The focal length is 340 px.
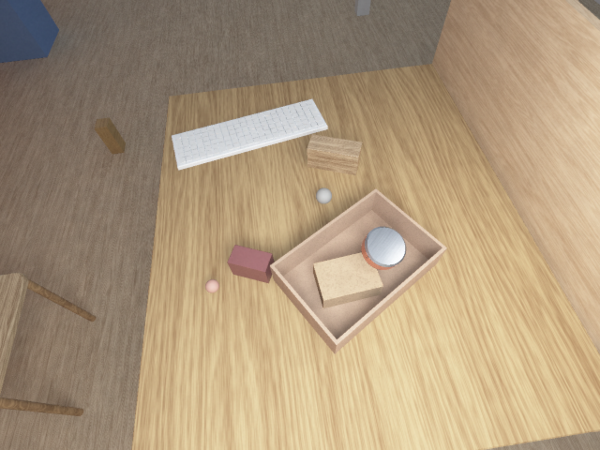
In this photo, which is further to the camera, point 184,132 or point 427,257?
point 184,132

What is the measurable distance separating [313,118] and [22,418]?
1603 mm

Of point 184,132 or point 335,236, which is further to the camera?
point 184,132

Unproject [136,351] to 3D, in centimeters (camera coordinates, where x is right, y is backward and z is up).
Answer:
(-70.2, -147.6, -54.1)

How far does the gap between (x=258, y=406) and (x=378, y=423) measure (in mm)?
215

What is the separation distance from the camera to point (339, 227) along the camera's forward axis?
780 millimetres

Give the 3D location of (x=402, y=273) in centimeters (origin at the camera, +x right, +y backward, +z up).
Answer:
(22.3, -74.8, -10.5)

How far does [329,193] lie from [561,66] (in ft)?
1.68

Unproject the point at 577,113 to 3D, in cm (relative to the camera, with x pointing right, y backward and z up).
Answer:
(50.8, -63.1, 20.4)

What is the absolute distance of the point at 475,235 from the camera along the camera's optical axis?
2.599 ft

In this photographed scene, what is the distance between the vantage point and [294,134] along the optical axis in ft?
3.19

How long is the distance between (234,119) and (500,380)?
35.63 inches

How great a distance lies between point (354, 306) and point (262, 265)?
0.21 metres

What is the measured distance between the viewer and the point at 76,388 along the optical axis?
1407mm

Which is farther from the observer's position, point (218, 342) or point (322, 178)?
point (322, 178)

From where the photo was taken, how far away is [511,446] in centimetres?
123.9

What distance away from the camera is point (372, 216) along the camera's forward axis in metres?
0.83

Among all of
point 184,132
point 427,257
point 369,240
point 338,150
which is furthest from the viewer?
point 184,132

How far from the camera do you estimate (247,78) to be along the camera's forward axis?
245.3 cm

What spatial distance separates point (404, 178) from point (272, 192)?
34.4 centimetres

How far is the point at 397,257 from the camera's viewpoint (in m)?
0.68

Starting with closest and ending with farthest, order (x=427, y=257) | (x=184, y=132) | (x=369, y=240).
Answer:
1. (x=369, y=240)
2. (x=427, y=257)
3. (x=184, y=132)

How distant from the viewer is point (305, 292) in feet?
2.41
